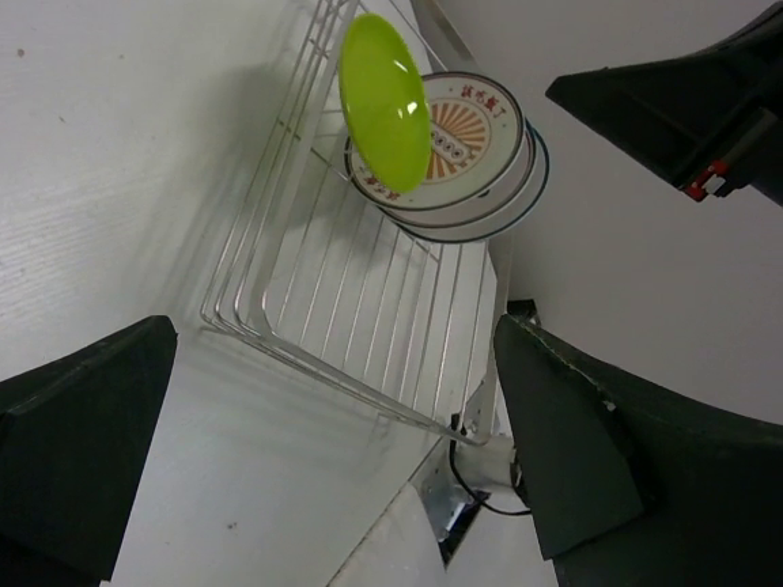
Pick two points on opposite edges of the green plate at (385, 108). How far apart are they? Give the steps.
Physical size ≈ 14.9 cm
Edge pixels: (366, 14), (402, 192)
Apparent size = √((402 - 366)² + (192 - 14)²) = 182 px
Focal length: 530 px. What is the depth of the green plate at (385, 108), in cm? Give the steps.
Distance from the camera = focal length × physical size / apparent size = 530 × 14.9 / 182 = 43.4 cm
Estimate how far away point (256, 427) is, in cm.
43.9
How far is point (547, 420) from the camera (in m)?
0.109
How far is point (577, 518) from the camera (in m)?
0.095
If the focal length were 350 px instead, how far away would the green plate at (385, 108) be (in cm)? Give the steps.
Distance from the camera = focal length × physical size / apparent size = 350 × 14.9 / 182 = 28.7 cm
